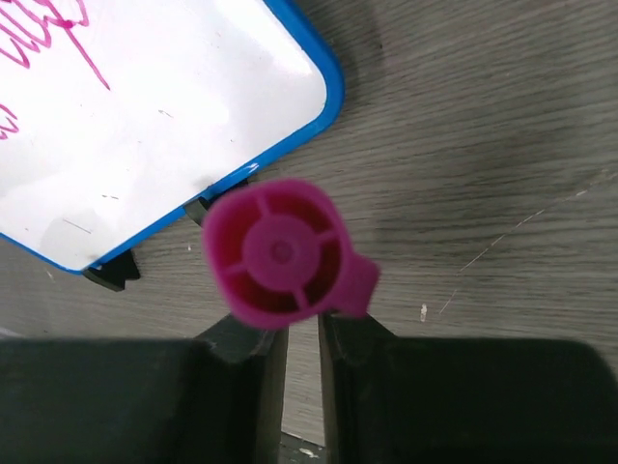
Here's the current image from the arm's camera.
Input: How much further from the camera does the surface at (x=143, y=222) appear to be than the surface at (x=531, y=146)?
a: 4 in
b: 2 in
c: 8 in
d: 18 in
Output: a
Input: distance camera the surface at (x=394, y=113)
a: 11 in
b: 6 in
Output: b
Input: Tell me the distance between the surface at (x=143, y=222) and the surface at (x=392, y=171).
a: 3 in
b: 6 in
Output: b
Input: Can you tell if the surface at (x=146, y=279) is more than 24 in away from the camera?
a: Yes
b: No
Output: b
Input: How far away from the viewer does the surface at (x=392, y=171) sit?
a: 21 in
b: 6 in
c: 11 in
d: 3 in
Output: b
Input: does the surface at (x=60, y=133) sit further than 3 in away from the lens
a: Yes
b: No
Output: a
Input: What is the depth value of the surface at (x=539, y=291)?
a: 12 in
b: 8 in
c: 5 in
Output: c
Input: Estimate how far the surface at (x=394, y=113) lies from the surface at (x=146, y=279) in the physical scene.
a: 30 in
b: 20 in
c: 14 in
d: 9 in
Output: d
